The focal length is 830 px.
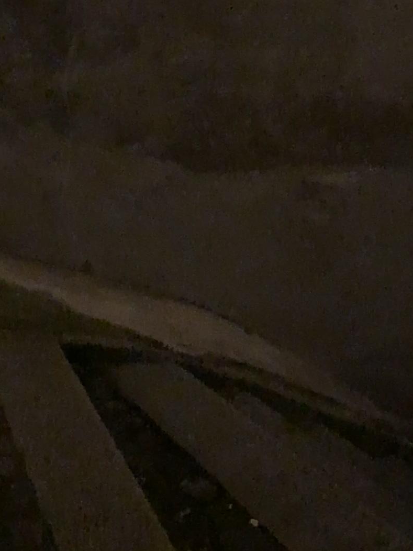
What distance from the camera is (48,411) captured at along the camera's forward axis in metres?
2.60

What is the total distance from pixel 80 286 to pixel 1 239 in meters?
0.41

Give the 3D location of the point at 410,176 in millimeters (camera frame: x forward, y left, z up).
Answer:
(3578, -857, 417)

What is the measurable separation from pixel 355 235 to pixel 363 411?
0.78 meters

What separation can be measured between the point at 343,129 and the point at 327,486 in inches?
62.1

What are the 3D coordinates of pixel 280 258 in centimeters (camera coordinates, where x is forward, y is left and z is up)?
(372, -33, 7)

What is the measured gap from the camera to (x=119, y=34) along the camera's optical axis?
3.39 m

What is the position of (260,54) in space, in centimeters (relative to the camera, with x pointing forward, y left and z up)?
(340, -22, 89)

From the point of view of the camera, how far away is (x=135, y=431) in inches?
106

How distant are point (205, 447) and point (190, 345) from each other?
957mm

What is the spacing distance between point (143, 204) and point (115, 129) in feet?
1.13

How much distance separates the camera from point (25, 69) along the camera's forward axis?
3.46 meters

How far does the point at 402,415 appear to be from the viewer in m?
3.92

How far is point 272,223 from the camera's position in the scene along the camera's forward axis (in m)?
3.67

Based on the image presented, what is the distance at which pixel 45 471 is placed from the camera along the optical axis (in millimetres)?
2246

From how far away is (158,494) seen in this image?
2.38 meters

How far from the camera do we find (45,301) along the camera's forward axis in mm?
3558
